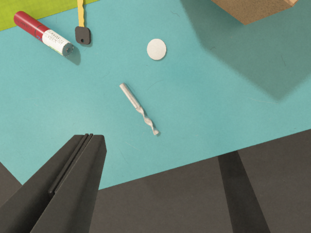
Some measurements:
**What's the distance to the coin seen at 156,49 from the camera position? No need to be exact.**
17 cm

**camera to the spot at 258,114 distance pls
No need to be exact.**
18 cm

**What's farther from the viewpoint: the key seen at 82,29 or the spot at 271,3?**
the key seen at 82,29

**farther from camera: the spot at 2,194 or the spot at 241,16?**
the spot at 2,194

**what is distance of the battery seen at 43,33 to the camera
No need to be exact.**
18 cm

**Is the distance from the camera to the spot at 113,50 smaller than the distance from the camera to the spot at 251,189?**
yes

